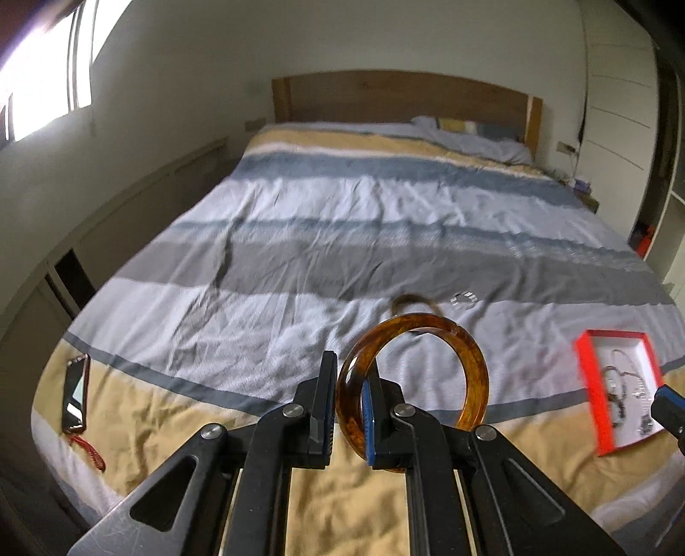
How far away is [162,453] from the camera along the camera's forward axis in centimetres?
21.6

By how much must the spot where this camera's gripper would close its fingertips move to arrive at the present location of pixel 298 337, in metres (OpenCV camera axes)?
(-0.068, 0.028, 0.223)

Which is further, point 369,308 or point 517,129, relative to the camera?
point 517,129

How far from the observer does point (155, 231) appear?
115.0 cm

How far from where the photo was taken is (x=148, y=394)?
26.8 centimetres

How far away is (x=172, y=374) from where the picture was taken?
29.7 centimetres

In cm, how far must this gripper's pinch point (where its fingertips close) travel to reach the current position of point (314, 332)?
23.4

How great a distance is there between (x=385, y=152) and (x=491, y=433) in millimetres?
1273

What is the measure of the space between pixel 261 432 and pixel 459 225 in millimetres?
633

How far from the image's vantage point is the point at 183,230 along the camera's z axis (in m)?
0.614

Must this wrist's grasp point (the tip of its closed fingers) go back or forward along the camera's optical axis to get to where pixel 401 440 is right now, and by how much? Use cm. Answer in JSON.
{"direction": "back", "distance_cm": 6.4}

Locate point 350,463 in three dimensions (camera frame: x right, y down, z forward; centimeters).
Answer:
(0.3, 17.6, 22.8)

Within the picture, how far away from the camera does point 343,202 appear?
683 mm

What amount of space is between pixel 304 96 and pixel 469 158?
3.662 feet

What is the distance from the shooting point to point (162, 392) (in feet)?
0.899

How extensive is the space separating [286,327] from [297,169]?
80.3 centimetres

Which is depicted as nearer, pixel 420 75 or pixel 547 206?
pixel 547 206

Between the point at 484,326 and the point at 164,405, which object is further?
the point at 484,326

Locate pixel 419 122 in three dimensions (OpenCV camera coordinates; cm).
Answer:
(43.9, -104.3, 134.5)

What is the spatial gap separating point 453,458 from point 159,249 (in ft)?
2.362

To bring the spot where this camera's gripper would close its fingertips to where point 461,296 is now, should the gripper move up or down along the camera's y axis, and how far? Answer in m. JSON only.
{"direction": "up", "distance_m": 0.027}

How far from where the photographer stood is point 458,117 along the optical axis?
1.318m

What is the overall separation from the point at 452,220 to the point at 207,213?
0.684 meters

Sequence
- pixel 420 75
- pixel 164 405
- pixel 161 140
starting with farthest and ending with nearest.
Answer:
pixel 420 75 → pixel 161 140 → pixel 164 405

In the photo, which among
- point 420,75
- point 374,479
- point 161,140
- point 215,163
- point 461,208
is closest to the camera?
point 374,479

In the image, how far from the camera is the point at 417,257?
1.595 feet

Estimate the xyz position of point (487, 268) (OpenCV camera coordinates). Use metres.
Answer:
(0.269, -0.045, 0.459)
